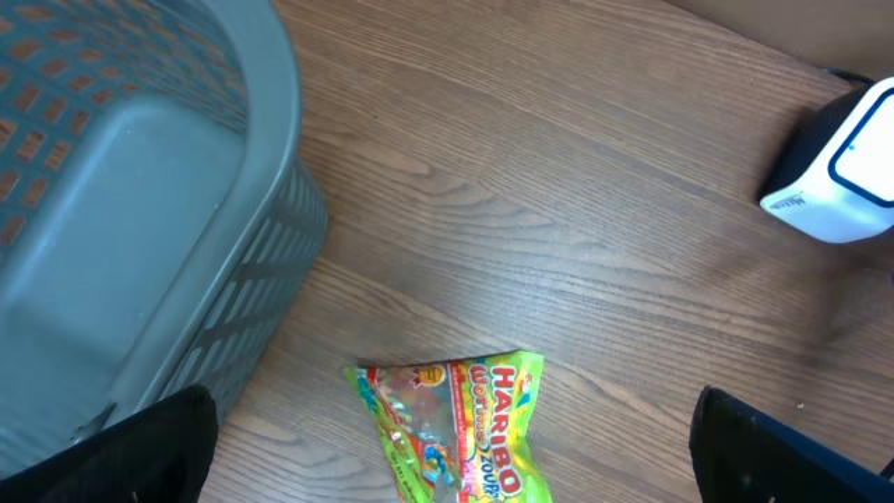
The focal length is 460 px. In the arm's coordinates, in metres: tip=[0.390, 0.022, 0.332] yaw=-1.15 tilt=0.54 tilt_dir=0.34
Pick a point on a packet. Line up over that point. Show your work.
Packet: pixel (451, 407)
Where the gripper would land: (431, 316)
Error right in the image ≈ 0.018 m
Error up in the image ≈ -0.075 m
Image right, in the arm's axes = (cos(yaw), sin(yaw)) = (cos(-1.15), sin(-1.15)) = (0.408, -0.913)
Image up, in the arm's axes = (-sin(yaw), cos(yaw)) = (0.913, 0.408)
Move = error right * image right + error up * image up = 0.018 * (0.408, -0.913) + (-0.075) * (0.913, 0.408) = (-0.061, -0.047) m
Target = tip + move = (0.390, 0.022) + (-0.061, -0.047) = (0.329, -0.025) m
Length of the move = sqrt((-0.061)^2 + (-0.047)^2) = 0.077 m
Lined up before the move (within 0.02 m)? 0.077 >= 0.02, so no
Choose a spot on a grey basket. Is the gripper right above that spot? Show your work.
Grey basket: pixel (162, 211)
Where the gripper would land: (431, 316)
Error right in the image ≈ -0.259 m
Error up in the image ≈ 0.096 m
Image right, in the arm's axes = (cos(yaw), sin(yaw)) = (cos(-1.15), sin(-1.15)) = (0.408, -0.913)
Image up, in the arm's axes = (-sin(yaw), cos(yaw)) = (0.913, 0.408)
Move = error right * image right + error up * image up = -0.259 * (0.408, -0.913) + 0.096 * (0.913, 0.408) = (-0.018, 0.276) m
Target = tip + move = (0.390, 0.022) + (-0.018, 0.276) = (0.372, 0.298) m
Length of the move = sqrt((-0.018)^2 + 0.276^2) = 0.277 m
Lined up (within 0.02 m)? 0.277 >= 0.02, so no
